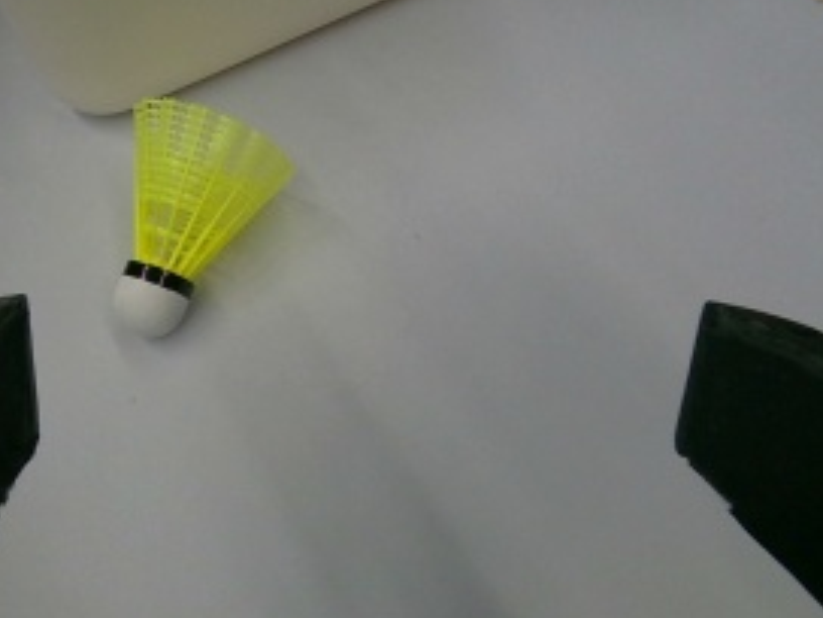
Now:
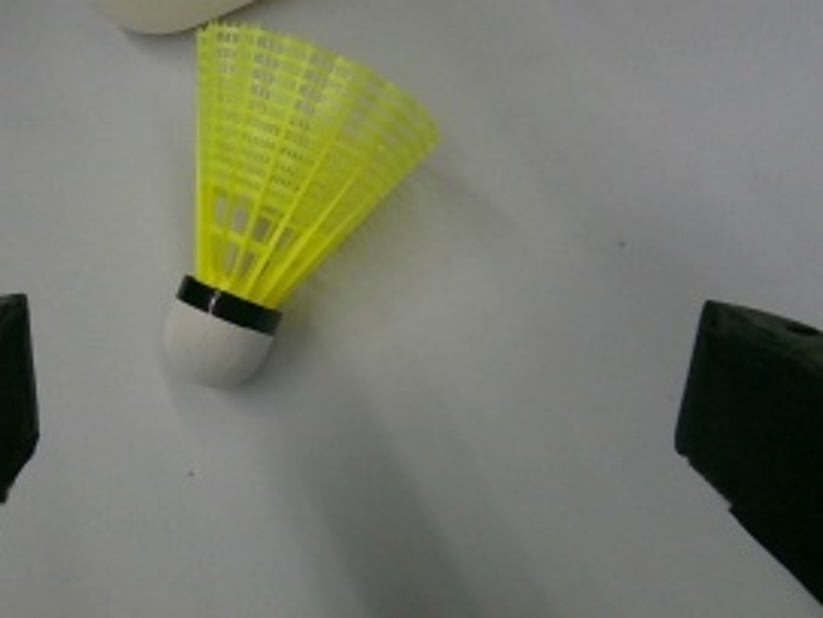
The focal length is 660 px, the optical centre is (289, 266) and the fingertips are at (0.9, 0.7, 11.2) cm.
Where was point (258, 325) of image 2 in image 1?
[179, 289]
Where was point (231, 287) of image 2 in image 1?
[159, 262]
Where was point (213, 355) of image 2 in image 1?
[147, 308]
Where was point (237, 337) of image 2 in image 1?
[164, 296]
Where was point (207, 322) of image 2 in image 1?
[143, 286]
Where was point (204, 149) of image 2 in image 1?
[139, 178]
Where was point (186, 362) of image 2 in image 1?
[128, 314]
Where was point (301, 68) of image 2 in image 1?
[199, 122]
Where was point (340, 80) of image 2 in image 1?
[223, 128]
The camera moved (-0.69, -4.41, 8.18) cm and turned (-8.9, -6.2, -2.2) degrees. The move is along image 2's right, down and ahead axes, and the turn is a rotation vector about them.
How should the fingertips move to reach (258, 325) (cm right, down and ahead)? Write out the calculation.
Same point in image 1: (179, 289)
Lens distortion: small
Corrected for the turn = (179, 289) rotated by (8.9, 6.2, 2.2) degrees = (252, 183)
Shift in y = 183 - 325 = -142 px
Pixels from centre = 183 - 266 = -83 px
Depth = (focal length * move down - pixels from centre * move ahead) / shift = (660 * (-4.41) - (-83) * 8.18) / (-142) = (-2910.6 - (-678.94)) / (-142) = -2231.66 / (-142) = 15.7 cm
Right of the camera = (x - centre x) * depth / focal length = (258 - 289) * 15.7 / 660 = -0.7 cm
Down from the camera = (y - centre y) * depth / focal length = (325 - 266) * 15.7 / 660 = 1.4 cm
Offset = (right, down, depth) - fingertips = (-0.7, 1.4, 15.7) - (0.9, 0.7, 11.2) = (-1.6, 0.7, 4.5) cm
Between the fingers? no
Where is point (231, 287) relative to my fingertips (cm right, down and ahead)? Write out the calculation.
Same point in image 1: (159, 262)
Lens distortion: small
Corrected for the turn = (159, 262) rotated by (8.9, 6.2, 2.2) degrees = (233, 156)
Shift in y = 156 - 287 = -131 px
Pixels from centre = 156 - 266 = -110 px
Depth = (focal length * move down - pixels from centre * move ahead) / shift = (660 * (-4.41) - (-110) * 8.18) / (-131) = (-2910.6 - (-899.8)) / (-131) = -2010.8 / (-131) = 15.3 cm
Right of the camera = (x - centre x) * depth / focal length = (231 - 289) * 15.3 / 660 = -1.3 cm
Down from the camera = (y - centre y) * depth / focal length = (287 - 266) * 15.3 / 660 = 0.5 cm
Offset = (right, down, depth) - fingertips = (-1.3, 0.5, 15.3) - (0.9, 0.7, 11.2) = (-2.2, -0.2, 4.1) cm
Between the fingers? no
